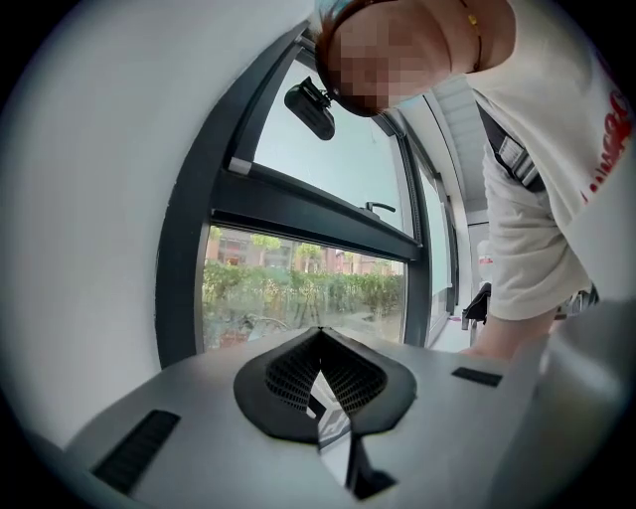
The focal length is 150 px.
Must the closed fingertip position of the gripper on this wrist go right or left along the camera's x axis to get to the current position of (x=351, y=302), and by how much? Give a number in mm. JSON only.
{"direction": "right", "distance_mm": 103}

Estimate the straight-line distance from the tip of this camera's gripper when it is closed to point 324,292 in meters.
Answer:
0.328

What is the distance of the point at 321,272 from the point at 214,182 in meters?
0.338

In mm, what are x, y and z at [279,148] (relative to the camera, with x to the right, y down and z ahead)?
(-101, -273, 332)

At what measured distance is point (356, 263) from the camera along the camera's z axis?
1.716 ft

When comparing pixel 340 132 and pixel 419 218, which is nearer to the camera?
pixel 340 132

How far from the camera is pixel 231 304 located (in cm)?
27.8

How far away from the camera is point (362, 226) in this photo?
1.322 feet

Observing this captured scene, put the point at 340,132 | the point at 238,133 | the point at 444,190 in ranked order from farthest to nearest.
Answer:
the point at 444,190, the point at 340,132, the point at 238,133

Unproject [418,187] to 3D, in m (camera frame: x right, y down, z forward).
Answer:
(0.578, -0.392, 0.736)

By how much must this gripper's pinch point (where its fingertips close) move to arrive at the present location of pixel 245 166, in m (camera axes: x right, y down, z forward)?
(-0.123, -0.192, 0.092)

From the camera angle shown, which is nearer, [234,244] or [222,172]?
[222,172]

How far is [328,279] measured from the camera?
443 mm

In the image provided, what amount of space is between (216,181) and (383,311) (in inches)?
28.50

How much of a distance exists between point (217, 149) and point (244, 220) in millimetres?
132

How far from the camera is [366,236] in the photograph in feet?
1.357

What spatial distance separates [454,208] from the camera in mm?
2413

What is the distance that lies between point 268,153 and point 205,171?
0.730 feet

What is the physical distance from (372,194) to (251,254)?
0.505 meters

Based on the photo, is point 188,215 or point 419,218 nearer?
point 188,215

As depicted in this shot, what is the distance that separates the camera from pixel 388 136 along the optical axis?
810mm

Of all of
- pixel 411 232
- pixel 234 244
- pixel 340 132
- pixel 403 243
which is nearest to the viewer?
pixel 234 244

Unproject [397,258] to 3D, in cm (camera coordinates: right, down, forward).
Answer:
(36.6, 2.0, 66.1)

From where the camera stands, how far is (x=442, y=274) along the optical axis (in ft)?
5.225

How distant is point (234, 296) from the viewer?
28.3 cm

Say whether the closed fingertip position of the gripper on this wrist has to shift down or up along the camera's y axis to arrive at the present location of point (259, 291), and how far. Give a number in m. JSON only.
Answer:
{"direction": "down", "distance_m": 0.030}

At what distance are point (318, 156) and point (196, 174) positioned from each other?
367 millimetres
